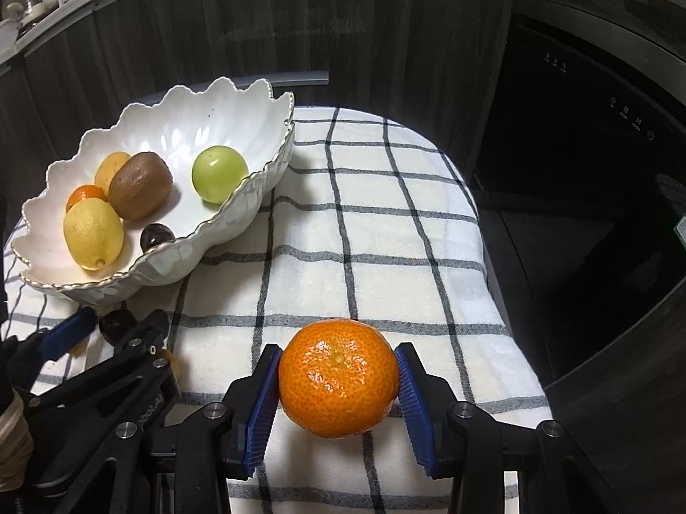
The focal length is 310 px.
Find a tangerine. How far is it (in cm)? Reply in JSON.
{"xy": [339, 376], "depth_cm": 9.5}
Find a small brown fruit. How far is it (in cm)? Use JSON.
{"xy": [141, 183], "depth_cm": 21.3}
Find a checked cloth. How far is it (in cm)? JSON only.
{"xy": [368, 229], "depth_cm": 23.9}
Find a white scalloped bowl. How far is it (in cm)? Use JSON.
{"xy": [253, 121], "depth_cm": 27.8}
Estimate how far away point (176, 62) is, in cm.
56.2
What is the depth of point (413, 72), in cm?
61.0
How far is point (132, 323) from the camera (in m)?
0.174
